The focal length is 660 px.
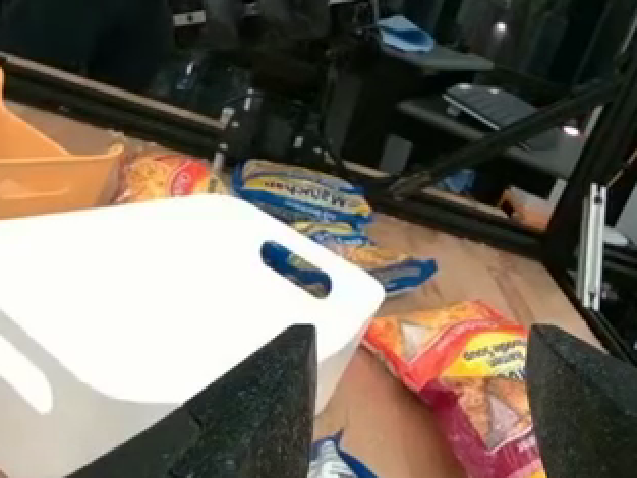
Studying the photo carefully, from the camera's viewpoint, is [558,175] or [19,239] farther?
[558,175]

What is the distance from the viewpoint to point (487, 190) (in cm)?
107.0

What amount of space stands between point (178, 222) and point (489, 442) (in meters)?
0.22

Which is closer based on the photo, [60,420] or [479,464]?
[60,420]

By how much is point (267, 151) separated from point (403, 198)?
0.17 m

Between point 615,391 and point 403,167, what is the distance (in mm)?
1151

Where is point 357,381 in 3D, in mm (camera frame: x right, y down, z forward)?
(26, 94, 437)

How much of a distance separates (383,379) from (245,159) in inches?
13.91

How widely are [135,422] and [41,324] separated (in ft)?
0.19

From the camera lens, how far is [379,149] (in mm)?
1217

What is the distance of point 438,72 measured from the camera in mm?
1173

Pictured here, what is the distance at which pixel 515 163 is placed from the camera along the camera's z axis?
1.09 m

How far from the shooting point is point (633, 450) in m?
0.07

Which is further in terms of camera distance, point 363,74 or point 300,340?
point 363,74

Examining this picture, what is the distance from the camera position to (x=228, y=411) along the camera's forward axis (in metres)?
0.07

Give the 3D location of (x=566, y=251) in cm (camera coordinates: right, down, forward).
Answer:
(29.9, 1.5, 77.3)

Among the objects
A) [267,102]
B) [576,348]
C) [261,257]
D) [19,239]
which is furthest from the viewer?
[267,102]

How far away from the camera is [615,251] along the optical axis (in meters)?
0.84

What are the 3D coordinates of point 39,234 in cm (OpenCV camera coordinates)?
(-13.5, -0.2, 32.8)

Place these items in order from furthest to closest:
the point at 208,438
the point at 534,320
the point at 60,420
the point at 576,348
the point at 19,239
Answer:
1. the point at 534,320
2. the point at 19,239
3. the point at 60,420
4. the point at 576,348
5. the point at 208,438

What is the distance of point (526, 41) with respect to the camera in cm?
349.0

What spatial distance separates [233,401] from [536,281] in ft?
2.31

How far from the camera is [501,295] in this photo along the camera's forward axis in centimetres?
65.9
